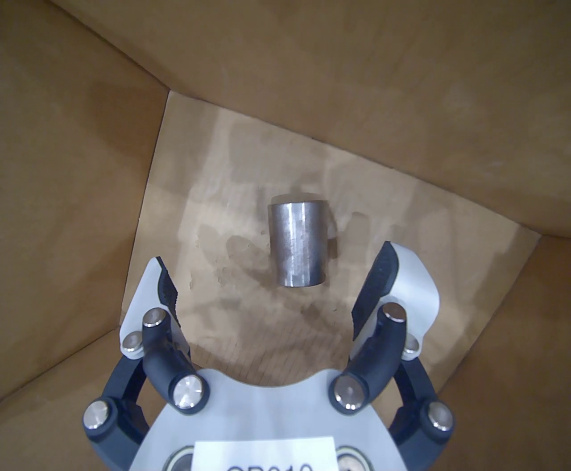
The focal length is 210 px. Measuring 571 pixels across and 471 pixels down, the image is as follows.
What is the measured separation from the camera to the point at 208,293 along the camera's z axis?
7.24 inches

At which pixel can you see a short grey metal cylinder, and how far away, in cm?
[298, 243], 13.3 cm

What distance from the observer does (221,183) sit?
0.165 meters

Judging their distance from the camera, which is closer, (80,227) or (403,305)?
(403,305)

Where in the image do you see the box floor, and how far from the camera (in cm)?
(214,214), 17.0 cm

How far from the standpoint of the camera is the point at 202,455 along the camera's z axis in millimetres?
48

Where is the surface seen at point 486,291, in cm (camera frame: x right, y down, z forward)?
(15.3, 3.9, 14.8)

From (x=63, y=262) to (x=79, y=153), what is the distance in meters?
0.069

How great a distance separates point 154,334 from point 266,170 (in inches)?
4.78

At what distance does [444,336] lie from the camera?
16.0cm

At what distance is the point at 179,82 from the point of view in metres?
0.133

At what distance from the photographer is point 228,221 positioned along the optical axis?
0.169 m

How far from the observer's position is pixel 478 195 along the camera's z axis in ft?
0.407

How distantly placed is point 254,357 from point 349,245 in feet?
0.413

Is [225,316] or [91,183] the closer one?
[91,183]

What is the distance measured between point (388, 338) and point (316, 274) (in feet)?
0.229

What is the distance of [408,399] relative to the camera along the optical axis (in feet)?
0.241

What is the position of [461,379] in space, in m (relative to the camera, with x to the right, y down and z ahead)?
(0.141, 0.109, 0.155)

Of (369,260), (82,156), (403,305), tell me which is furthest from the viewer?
(369,260)
